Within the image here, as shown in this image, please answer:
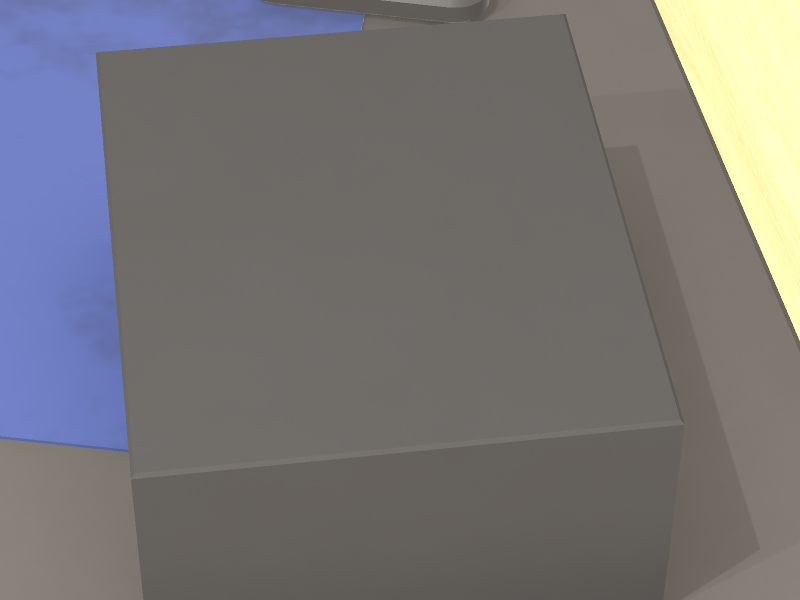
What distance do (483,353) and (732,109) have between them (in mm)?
1615

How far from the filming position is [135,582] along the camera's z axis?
569 millimetres

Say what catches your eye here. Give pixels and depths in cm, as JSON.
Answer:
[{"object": "box", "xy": [383, 322], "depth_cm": 54.0}]

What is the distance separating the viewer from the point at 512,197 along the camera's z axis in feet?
1.86

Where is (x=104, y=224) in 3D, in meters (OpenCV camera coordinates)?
(-0.075, -0.019, 0.650)

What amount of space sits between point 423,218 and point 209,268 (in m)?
0.05

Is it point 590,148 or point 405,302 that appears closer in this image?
point 405,302

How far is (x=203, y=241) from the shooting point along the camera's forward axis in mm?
557

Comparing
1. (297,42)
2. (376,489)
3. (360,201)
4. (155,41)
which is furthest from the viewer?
(155,41)

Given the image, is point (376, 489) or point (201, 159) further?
point (201, 159)

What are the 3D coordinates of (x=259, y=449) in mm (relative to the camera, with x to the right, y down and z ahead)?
(-28, 30, 515)

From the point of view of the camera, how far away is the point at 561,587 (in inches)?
21.77

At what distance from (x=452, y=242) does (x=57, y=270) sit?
0.12 meters

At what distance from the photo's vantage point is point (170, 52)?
603 millimetres

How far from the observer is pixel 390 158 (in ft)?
1.89

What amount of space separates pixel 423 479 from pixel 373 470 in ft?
0.04

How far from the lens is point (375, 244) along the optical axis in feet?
1.83

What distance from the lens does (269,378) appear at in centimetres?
52.8
